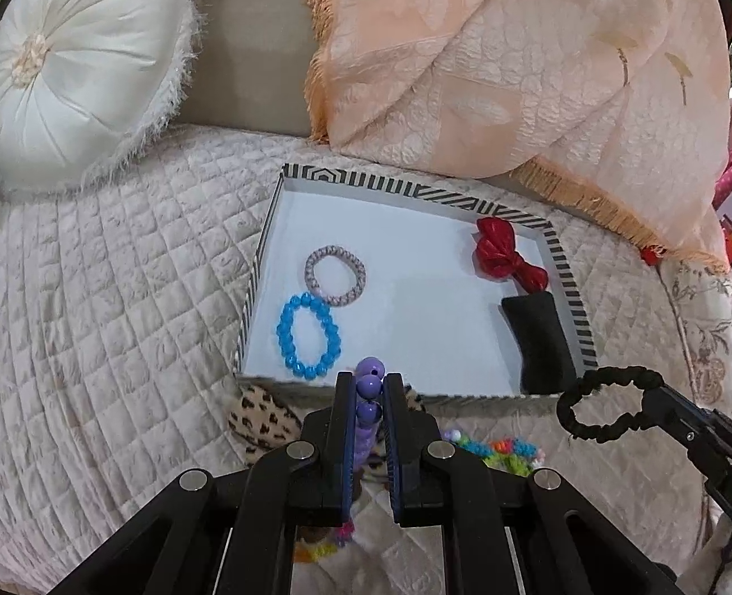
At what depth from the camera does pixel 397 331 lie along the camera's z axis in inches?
11.71

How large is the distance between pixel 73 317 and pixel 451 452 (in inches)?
12.98

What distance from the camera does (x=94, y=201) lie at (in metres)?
0.304

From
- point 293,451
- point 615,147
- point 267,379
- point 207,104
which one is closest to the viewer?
point 293,451

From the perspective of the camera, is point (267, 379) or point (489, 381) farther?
point (489, 381)

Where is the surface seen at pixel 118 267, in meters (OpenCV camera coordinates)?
(-0.239, -0.030, 0.272)

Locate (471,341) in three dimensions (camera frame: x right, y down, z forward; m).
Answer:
(0.097, 0.041, 0.309)

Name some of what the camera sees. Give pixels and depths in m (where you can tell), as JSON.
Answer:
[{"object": "blue bead bracelet", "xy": [308, 342]}, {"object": "black scrunchie", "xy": [604, 404], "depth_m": 0.305}, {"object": "black pouch", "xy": [542, 342], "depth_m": 0.293}, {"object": "leopard-print bow", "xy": [262, 418], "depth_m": 0.207}, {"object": "red bow", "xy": [506, 254], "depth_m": 0.353}, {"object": "white round cushion", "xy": [79, 59]}]

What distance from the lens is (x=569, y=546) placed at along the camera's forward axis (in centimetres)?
4.4

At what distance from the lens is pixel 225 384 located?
0.243 m

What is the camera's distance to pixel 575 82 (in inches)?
12.25

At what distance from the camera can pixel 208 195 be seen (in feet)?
1.124

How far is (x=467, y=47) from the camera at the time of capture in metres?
0.321

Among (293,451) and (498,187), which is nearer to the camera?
(293,451)

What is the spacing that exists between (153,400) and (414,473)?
0.232 m

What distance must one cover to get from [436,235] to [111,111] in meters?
0.393

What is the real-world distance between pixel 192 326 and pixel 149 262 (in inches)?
3.44

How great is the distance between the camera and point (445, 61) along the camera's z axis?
0.339 metres
